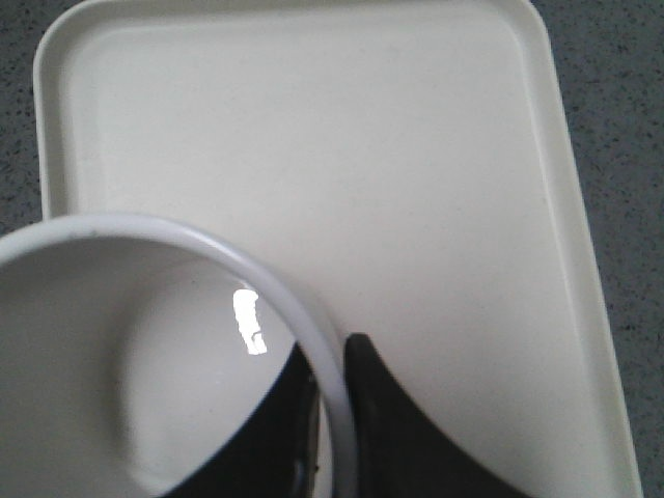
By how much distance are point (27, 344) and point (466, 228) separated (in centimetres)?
17.1

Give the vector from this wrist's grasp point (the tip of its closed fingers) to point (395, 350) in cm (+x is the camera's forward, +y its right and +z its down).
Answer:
(10.1, 2.5, 1.6)

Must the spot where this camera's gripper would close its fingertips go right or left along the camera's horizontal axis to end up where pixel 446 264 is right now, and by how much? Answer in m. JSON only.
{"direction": "right", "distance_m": 0.049}

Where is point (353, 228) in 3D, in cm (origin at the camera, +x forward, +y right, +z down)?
(22.3, 1.1, -0.4)

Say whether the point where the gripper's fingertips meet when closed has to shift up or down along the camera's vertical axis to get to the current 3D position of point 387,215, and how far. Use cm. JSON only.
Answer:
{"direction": "up", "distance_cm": 4.2}

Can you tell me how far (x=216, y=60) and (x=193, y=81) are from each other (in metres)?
0.014

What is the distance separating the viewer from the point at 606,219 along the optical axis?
238 millimetres

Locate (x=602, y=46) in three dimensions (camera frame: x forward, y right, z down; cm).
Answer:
(25.1, 13.3, -9.3)

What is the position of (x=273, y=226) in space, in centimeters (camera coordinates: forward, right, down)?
(21.9, -2.4, -0.4)

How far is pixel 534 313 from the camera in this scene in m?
0.225

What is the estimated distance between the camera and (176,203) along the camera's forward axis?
0.708 ft

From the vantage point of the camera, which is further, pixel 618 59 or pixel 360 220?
pixel 618 59

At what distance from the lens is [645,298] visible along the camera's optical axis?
0.235 m

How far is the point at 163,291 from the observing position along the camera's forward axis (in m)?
0.169

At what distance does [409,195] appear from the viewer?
22.7 centimetres

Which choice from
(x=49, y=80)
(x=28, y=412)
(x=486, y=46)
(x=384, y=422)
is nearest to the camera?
(x=384, y=422)

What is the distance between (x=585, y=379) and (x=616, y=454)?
0.032 meters

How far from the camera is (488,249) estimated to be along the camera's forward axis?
228mm

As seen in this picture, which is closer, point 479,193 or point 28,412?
point 28,412

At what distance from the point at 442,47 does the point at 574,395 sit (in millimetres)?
166

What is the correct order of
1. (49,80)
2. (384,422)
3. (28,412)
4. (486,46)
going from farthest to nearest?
(486,46), (49,80), (28,412), (384,422)

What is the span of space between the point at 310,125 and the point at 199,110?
48 millimetres

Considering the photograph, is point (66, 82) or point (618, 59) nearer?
point (66, 82)

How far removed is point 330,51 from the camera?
0.765 feet

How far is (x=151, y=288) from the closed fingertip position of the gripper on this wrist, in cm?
7.9

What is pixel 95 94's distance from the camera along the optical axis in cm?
21.8

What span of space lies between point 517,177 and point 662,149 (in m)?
0.077
